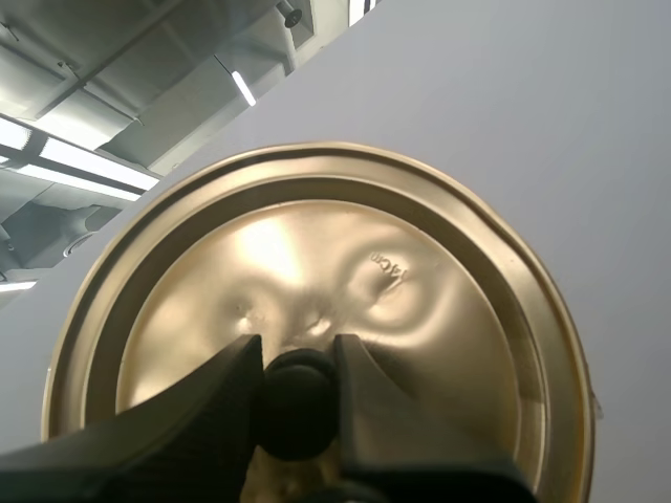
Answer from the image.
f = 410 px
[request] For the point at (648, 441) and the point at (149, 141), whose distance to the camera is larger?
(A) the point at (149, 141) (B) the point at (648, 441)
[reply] (A) the point at (149, 141)
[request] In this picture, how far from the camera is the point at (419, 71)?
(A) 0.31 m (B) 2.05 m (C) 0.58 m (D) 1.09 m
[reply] (A) 0.31 m
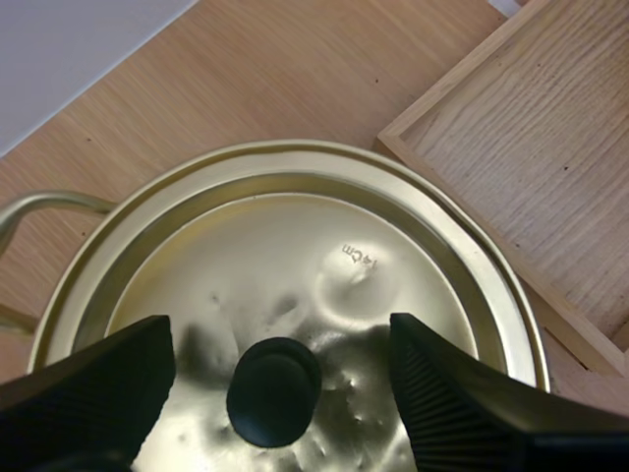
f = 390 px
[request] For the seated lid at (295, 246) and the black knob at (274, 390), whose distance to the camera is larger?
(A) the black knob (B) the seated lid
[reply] (B) the seated lid
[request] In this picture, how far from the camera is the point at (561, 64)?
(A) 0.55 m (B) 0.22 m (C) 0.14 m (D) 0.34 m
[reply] (B) 0.22 m
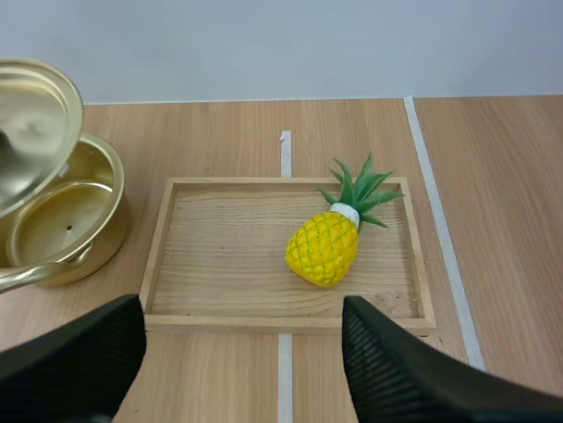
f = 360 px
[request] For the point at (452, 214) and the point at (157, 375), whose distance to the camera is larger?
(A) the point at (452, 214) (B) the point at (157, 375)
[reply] (A) the point at (452, 214)
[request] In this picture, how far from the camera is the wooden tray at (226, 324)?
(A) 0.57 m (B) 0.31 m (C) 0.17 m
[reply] (B) 0.31 m
